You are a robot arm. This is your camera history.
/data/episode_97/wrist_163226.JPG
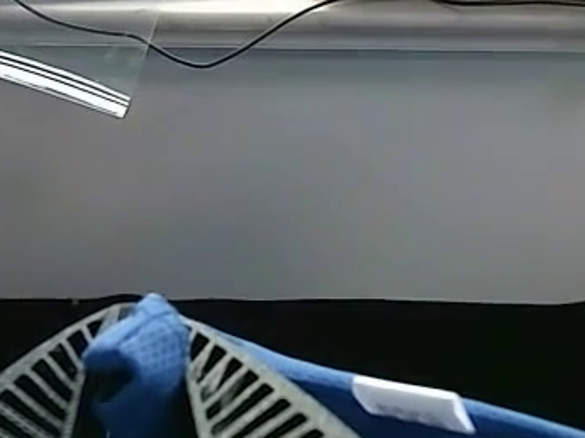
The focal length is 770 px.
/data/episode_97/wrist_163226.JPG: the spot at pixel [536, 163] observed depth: 659 mm
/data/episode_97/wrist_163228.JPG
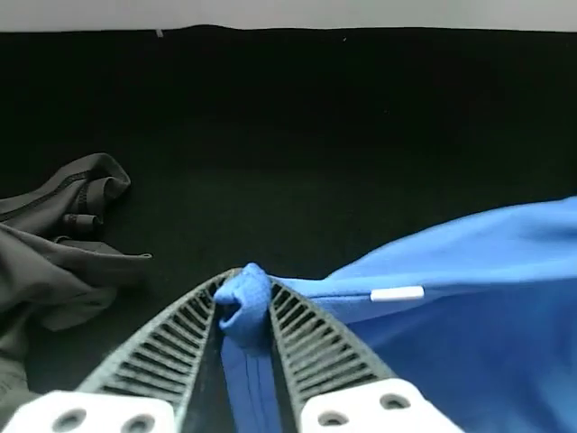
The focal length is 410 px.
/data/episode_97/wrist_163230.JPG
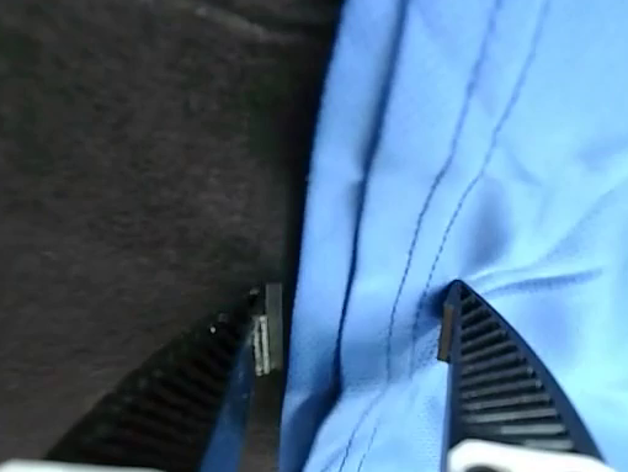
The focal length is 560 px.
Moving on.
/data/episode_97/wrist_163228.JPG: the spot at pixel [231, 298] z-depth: 112 mm
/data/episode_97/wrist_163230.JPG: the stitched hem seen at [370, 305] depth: 130 mm
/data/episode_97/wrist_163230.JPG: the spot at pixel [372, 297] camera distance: 129 mm
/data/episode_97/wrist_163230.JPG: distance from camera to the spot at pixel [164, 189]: 117 mm
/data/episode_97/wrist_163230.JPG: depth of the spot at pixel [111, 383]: 147 mm
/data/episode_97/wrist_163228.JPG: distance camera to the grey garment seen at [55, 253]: 291 mm
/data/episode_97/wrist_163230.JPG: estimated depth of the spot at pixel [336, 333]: 134 mm
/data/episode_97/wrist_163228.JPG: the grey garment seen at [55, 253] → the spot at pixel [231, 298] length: 230 mm
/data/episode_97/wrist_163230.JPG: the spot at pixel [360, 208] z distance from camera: 118 mm
